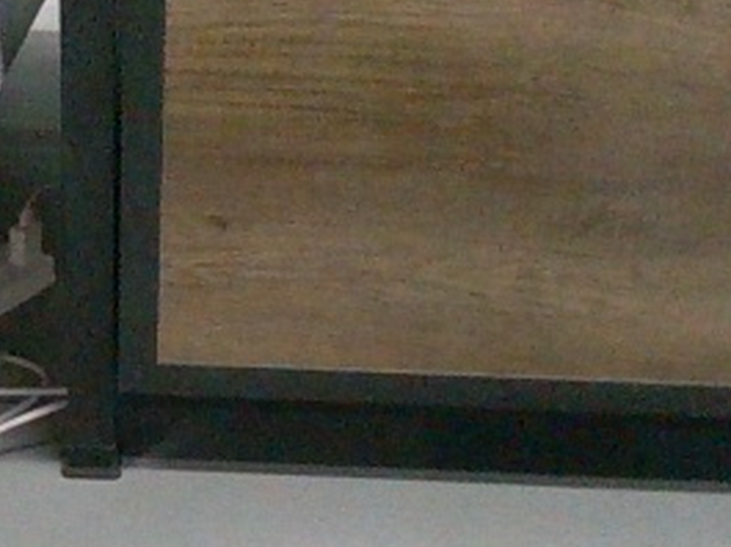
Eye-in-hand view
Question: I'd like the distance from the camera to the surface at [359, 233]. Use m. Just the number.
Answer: 0.850

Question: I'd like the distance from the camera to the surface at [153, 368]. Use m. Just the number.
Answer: 0.888

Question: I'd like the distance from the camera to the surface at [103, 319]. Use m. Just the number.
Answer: 0.858

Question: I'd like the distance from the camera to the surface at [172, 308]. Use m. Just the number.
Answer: 0.864

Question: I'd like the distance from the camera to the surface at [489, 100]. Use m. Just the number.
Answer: 0.814

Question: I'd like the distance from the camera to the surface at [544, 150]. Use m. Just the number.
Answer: 0.835

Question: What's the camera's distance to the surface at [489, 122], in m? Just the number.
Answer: 0.822

